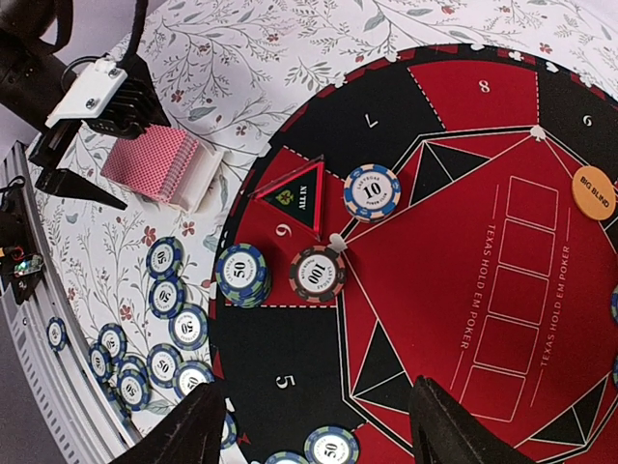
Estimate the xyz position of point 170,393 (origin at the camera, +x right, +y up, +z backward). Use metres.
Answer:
(-0.120, -0.140, -0.241)

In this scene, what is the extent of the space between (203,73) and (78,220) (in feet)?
0.731

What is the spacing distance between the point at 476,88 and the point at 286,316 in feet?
0.842

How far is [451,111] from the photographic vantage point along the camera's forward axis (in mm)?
254

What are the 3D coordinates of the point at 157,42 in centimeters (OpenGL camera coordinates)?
(-21.5, 26.4, -37.8)

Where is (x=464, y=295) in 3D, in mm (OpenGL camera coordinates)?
(110, -46, -214)

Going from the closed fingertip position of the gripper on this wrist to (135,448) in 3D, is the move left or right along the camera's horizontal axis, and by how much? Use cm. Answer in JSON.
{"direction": "left", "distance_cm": 4.1}

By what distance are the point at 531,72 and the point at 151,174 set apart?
370 mm

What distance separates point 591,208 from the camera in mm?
202

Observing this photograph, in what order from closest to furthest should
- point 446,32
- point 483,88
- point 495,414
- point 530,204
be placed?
point 495,414 < point 530,204 < point 483,88 < point 446,32

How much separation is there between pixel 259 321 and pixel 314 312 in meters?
0.043

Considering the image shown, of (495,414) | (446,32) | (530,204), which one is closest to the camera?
(495,414)

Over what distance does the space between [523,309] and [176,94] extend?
39.7 centimetres

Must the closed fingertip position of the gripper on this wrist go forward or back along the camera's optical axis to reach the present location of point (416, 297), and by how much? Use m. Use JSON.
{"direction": "forward", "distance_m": 0.129}

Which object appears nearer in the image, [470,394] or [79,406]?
[470,394]

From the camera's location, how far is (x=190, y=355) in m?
0.248

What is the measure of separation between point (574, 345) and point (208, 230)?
0.313 metres

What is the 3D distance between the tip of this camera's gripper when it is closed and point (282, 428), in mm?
156

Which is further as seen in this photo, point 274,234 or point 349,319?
point 274,234

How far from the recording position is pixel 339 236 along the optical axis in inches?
9.70

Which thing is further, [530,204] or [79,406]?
[79,406]

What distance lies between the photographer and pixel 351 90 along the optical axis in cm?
28.0

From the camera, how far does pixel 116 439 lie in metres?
0.239

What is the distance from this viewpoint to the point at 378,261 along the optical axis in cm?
23.5

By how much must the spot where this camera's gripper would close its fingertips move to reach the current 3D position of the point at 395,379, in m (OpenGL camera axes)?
(0.058, -0.052, -0.116)

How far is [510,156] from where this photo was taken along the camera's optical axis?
0.233m

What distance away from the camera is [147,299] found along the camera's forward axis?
0.888ft
